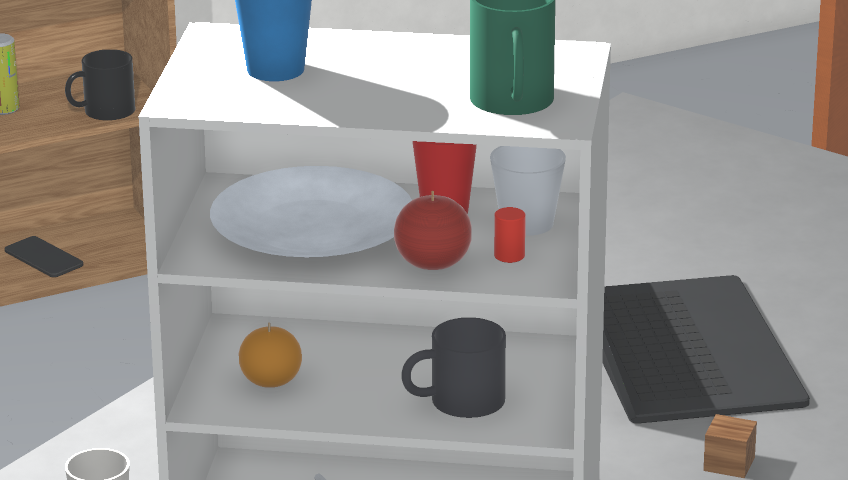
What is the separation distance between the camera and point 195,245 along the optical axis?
296.2cm

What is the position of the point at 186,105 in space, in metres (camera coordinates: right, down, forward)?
(-0.239, -0.135, 2.850)

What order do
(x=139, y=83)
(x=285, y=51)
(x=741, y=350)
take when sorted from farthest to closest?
(x=139, y=83), (x=741, y=350), (x=285, y=51)

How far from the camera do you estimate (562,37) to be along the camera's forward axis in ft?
18.930

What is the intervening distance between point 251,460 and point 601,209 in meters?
0.548

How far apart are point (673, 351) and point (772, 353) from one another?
0.396ft

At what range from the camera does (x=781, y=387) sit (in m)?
3.392

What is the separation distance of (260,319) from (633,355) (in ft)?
1.714

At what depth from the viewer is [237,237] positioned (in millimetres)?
2942

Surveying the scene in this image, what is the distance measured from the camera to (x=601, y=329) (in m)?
3.108

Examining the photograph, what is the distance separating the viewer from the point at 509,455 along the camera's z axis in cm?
323.1

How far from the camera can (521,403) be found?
9.898ft

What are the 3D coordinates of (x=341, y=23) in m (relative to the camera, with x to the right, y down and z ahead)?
(-0.161, -0.422, 5.526)

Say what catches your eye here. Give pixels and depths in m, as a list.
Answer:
- cup (529, 183): 2.939 m
- cube (730, 446): 3.221 m

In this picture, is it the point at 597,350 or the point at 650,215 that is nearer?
the point at 597,350

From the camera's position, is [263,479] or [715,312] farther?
[715,312]

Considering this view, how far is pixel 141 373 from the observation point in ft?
15.476

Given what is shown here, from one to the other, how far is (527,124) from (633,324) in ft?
2.548
